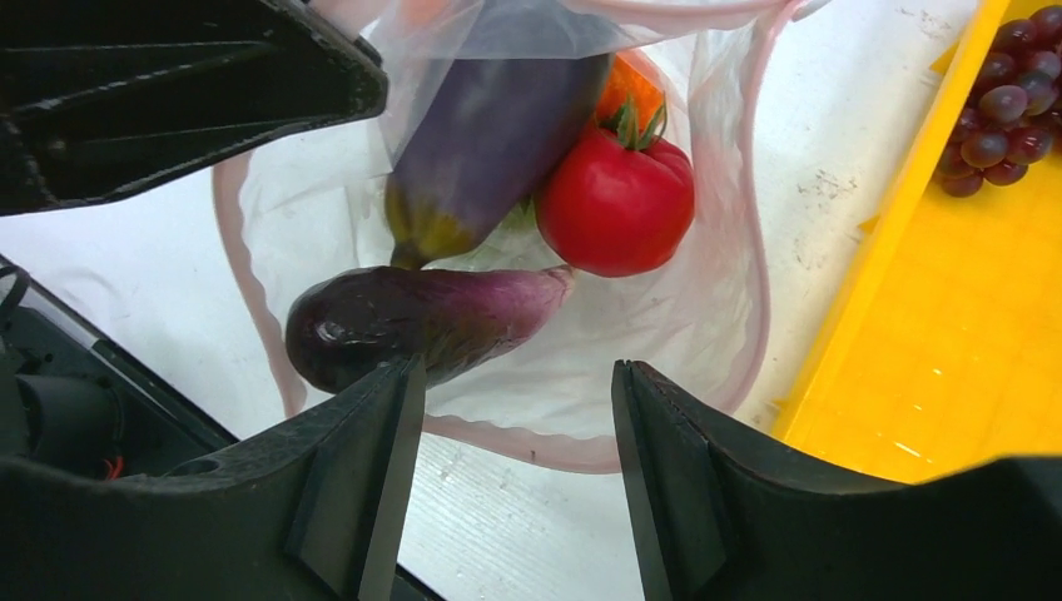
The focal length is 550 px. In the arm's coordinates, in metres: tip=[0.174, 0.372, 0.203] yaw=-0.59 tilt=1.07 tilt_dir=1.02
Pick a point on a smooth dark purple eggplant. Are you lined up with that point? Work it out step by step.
Smooth dark purple eggplant: at (495, 138)
Where the gripper would land if lowered vertically: (547, 391)
Error right in the picture ≈ -0.012 m
Error up in the picture ≈ 0.090 m
Picture right, in the arm's axes = (cos(yaw), sin(yaw)) = (cos(-0.59), sin(-0.59)) = (0.831, -0.556)
Picture up, in the arm's axes = (-sin(yaw), cos(yaw)) = (0.556, 0.831)
Move = error right × picture right + error up × picture up = -0.012 × (0.831, -0.556) + 0.090 × (0.556, 0.831) = (0.040, 0.081) m
Goal = tip + move = (0.174, 0.372) + (0.040, 0.081) = (0.214, 0.453) m
Length of the move = √(0.040² + 0.081²) = 0.090 m
Lined up (within 0.02 m)? 0.090 ≥ 0.02, so no
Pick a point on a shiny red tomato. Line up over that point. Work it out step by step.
Shiny red tomato: at (616, 200)
Where the gripper would land if lowered vertically: (547, 391)
Error right in the picture ≈ 0.036 m
Error up in the picture ≈ 0.079 m
Picture right, in the arm's axes = (cos(yaw), sin(yaw)) = (cos(-0.59), sin(-0.59)) = (0.831, -0.556)
Picture up, in the arm's axes = (-sin(yaw), cos(yaw)) = (0.556, 0.831)
Move = error right × picture right + error up × picture up = 0.036 × (0.831, -0.556) + 0.079 × (0.556, 0.831) = (0.074, 0.046) m
Goal = tip + move = (0.174, 0.372) + (0.074, 0.046) = (0.248, 0.418) m
Length of the move = √(0.074² + 0.046²) = 0.087 m
Lined up before moving (within 0.02 m)? 0.087 ≥ 0.02, so no
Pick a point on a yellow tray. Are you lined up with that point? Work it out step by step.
Yellow tray: at (977, 376)
Where the gripper would land if lowered vertically: (547, 391)
Error right in the picture ≈ 0.260 m
Error up in the picture ≈ 0.007 m
Picture right, in the arm's axes = (cos(yaw), sin(yaw)) = (cos(-0.59), sin(-0.59)) = (0.831, -0.556)
Picture up, in the arm's axes = (-sin(yaw), cos(yaw)) = (0.556, 0.831)
Move = error right × picture right + error up × picture up = 0.260 × (0.831, -0.556) + 0.007 × (0.556, 0.831) = (0.220, -0.139) m
Goal = tip + move = (0.174, 0.372) + (0.220, -0.139) = (0.394, 0.233) m
Length of the move = √(0.220² + (-0.139)²) = 0.260 m
Lined up (within 0.02 m)? 0.260 ≥ 0.02, so no
